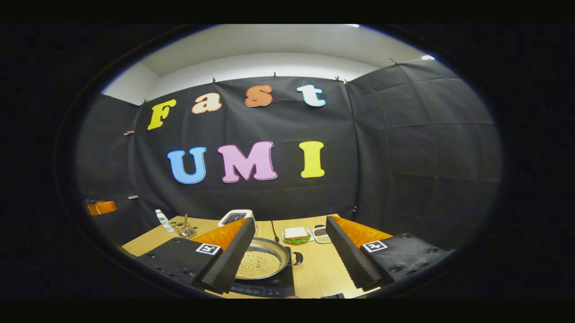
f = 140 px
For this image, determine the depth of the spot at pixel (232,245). about 3.1 inches
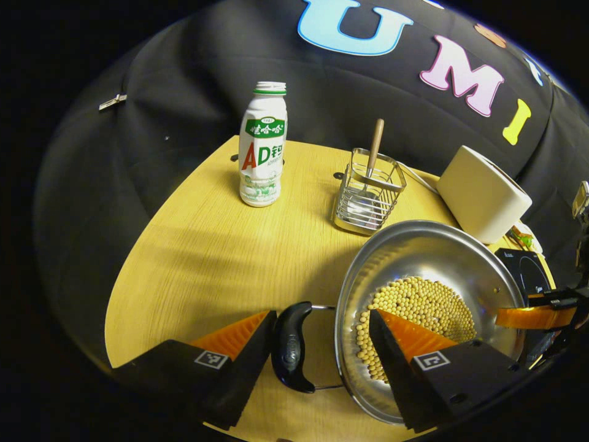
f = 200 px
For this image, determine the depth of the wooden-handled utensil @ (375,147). about 10.5 inches
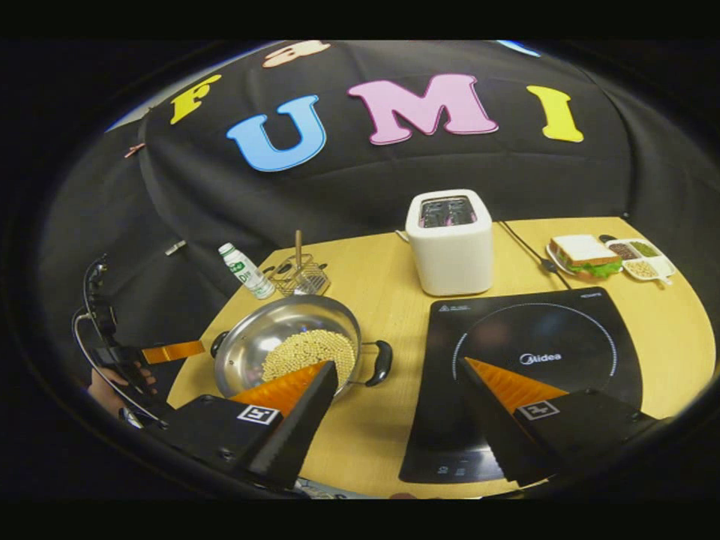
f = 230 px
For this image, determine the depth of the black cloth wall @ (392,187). about 24.4 inches
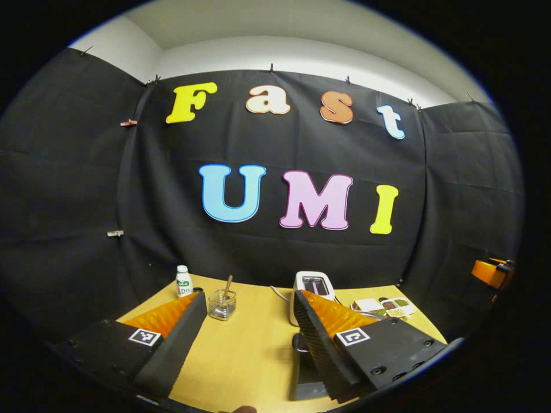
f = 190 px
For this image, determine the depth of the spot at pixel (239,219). about 36.4 inches
